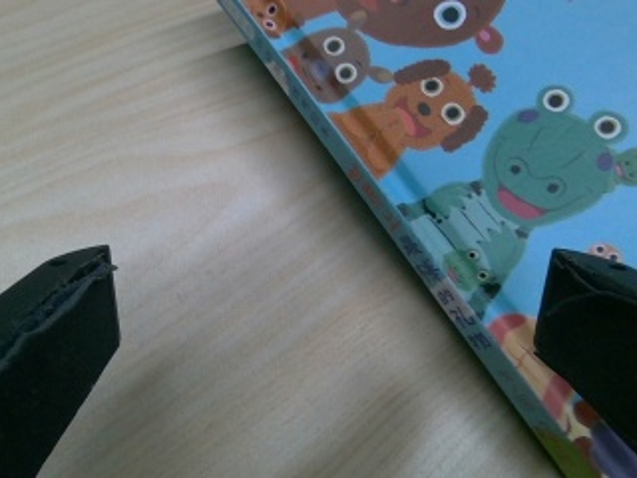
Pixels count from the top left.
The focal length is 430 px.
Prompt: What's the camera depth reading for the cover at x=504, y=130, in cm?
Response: 11.5 cm

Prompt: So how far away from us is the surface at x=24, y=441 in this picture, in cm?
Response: 5.9 cm

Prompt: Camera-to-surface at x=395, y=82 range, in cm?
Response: 12.5 cm

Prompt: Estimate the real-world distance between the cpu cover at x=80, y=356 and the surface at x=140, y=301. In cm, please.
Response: not in this picture

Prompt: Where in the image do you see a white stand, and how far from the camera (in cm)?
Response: not in this picture

